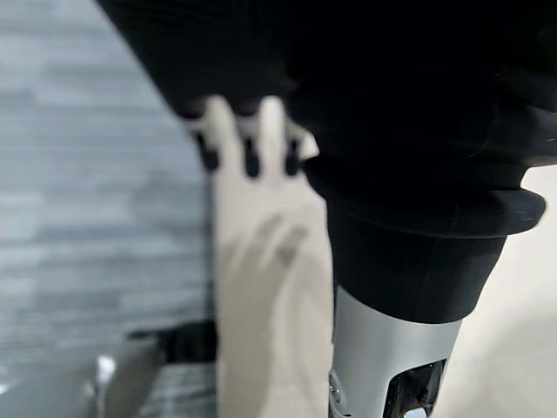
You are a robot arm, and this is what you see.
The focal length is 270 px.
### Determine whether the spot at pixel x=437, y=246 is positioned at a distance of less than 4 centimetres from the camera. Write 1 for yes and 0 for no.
0

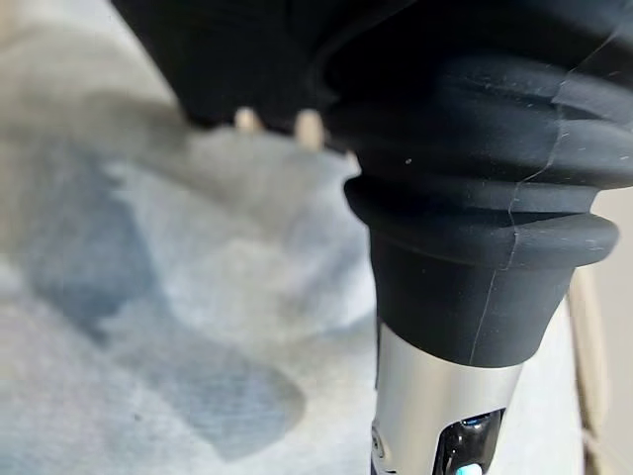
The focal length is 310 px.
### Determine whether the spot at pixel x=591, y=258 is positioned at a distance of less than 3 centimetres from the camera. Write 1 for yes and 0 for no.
0

